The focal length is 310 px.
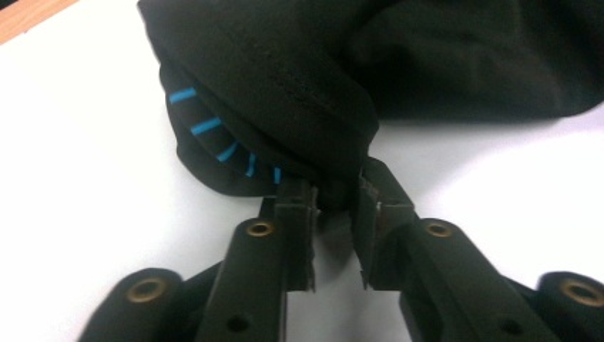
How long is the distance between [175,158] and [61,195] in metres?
0.057

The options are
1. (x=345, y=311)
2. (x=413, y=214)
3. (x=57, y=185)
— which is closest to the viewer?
(x=413, y=214)

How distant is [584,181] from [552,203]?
1.3 centimetres

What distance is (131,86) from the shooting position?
6.38 inches

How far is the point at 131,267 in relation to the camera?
11.9 cm

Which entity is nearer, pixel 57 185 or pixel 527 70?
pixel 527 70

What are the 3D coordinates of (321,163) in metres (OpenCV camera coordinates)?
(0.005, -0.002, 0.081)

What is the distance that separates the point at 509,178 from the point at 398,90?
52 mm

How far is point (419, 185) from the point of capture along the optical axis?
11.1 cm

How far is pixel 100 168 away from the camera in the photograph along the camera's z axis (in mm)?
142

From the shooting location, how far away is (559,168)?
0.104m

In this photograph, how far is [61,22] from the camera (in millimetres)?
201

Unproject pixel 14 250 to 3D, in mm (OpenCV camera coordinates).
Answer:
(-123, 34, 132)

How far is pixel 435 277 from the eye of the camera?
0.058 metres

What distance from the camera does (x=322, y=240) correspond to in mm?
100

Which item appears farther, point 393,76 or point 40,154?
point 40,154

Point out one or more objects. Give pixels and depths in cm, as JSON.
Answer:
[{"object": "fabric", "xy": [336, 193], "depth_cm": 8.8}]

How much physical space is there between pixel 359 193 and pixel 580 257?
0.071 m
